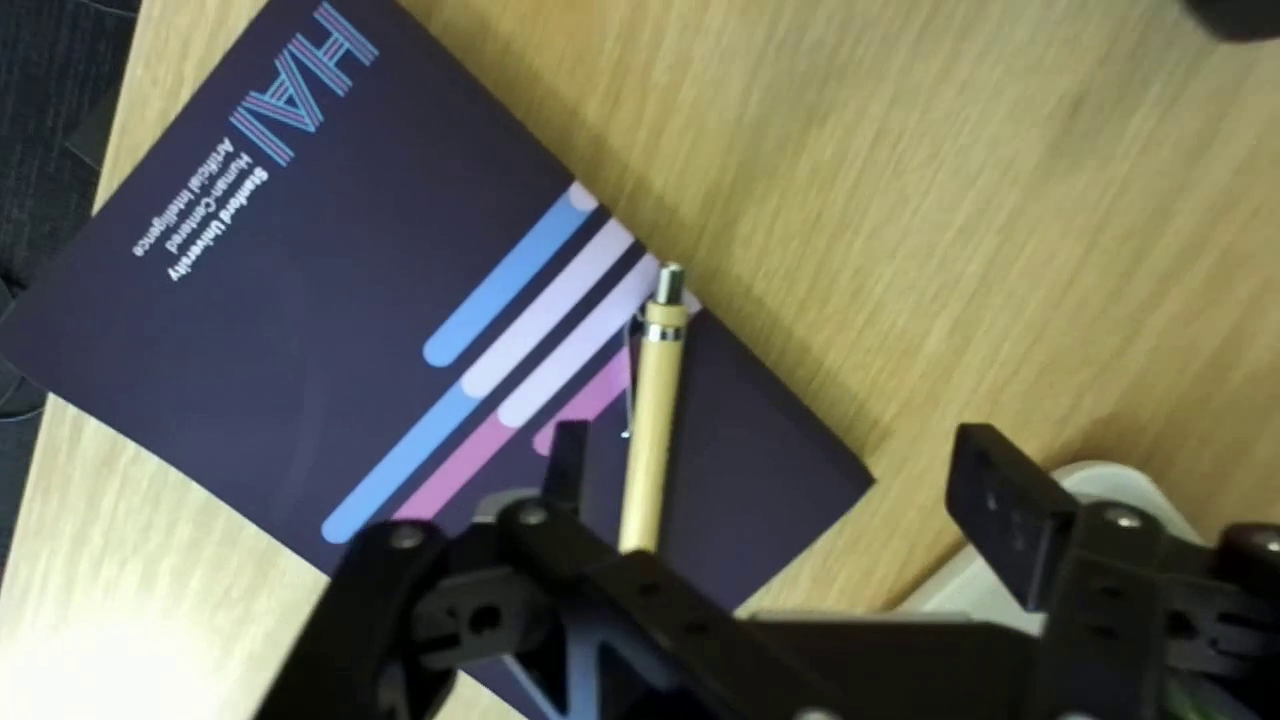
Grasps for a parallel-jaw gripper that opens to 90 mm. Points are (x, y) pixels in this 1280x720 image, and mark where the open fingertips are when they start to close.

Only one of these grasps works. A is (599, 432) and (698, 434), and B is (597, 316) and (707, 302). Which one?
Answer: A

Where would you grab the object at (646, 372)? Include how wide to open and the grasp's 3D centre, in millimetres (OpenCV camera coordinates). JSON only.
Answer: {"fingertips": [[597, 422], [703, 418]], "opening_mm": 31, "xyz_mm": [3, 16, 212]}

